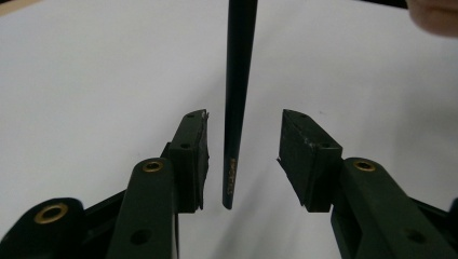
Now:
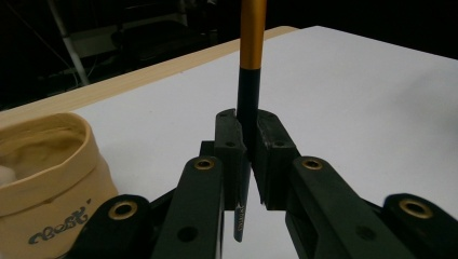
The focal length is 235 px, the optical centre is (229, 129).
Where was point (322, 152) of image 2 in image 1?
[122, 138]
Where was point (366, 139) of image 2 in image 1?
[189, 105]
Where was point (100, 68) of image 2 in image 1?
out of view
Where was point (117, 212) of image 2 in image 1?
on the gripper
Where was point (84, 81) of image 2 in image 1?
out of view
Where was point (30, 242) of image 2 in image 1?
out of view
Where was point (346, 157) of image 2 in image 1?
[154, 137]
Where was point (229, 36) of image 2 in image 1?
out of view
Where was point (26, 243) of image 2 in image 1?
out of view
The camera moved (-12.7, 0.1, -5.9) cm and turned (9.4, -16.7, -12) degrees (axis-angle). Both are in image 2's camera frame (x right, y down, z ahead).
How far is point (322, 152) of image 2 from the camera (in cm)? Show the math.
Match in image 1: (122, 138)
Lens distortion: small
Without the rotation = (122, 138) rotated by (-9.4, 16.7, 12) degrees = (192, 161)
Disparity in x = 192 - 322 = -130 px
Pixels from centre = 192 - 229 = -37 px
Depth = (focal length * move right - pixels from centre * move ahead) / disparity = (235 * (-12.7) - (-37) * (-5.9)) / (-130) = (-2984.5 - 218.3) / (-130) = -3202.8 / (-130) = 24.6 cm
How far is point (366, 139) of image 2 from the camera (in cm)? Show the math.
Match in image 1: (189, 105)
Lens distortion: small
Without the rotation = (189, 105) rotated by (-9.4, 16.7, 12) degrees = (259, 143)
Disparity in x = 259 - 366 = -107 px
Pixels from centre = 259 - 229 = 30 px
Depth = (focal length * move right - pixels from centre * move ahead) / disparity = (235 * (-12.7) - 30 * (-5.9)) / (-107) = (-2984.5 - (-177)) / (-107) = -2807.5 / (-107) = 26.2 cm
